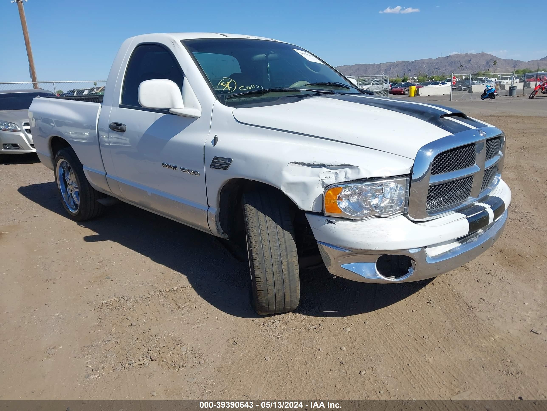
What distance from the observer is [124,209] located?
5566mm

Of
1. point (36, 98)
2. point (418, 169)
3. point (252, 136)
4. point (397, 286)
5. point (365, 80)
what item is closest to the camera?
point (418, 169)

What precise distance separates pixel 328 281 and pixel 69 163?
10.6 feet

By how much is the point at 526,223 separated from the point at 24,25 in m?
24.8

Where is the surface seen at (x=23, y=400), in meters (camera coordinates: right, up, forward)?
(-1.40, -1.09, 2.37)

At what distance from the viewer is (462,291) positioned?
3.26 meters

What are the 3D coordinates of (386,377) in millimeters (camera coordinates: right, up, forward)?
(647, -986, 2420)

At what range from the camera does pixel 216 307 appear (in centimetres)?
322

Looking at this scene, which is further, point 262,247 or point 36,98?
point 36,98

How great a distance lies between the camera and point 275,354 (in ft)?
8.75

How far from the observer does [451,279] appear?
11.3 ft

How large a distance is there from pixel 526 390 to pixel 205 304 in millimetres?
2146

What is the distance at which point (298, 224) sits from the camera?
10.1 feet

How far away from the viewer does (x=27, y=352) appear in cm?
277

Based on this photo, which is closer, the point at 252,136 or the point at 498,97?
the point at 252,136

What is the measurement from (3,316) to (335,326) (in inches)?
97.8

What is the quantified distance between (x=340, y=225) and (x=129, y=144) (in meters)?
2.19

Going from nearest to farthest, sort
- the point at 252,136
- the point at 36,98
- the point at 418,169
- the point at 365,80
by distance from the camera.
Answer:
1. the point at 418,169
2. the point at 252,136
3. the point at 36,98
4. the point at 365,80

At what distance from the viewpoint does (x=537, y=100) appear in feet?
71.4

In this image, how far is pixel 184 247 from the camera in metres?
4.31

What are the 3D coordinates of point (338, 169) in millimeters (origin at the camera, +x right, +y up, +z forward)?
(371, 204, 2398)

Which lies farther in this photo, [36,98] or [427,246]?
[36,98]

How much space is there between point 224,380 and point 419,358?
3.85 feet
